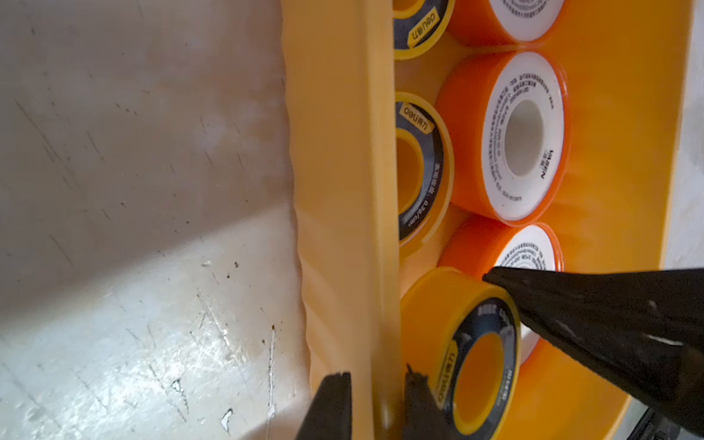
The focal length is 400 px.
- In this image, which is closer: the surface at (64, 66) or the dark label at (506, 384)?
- The surface at (64, 66).
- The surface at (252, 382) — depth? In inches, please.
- Approximately 5.7 inches.
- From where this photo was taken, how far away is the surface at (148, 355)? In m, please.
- Approximately 0.122 meters.
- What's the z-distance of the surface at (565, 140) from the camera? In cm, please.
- Approximately 18.6 centimeters.
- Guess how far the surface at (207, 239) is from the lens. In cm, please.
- Approximately 12.4 centimeters.
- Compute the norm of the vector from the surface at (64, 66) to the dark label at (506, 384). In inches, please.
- Approximately 6.1 inches.
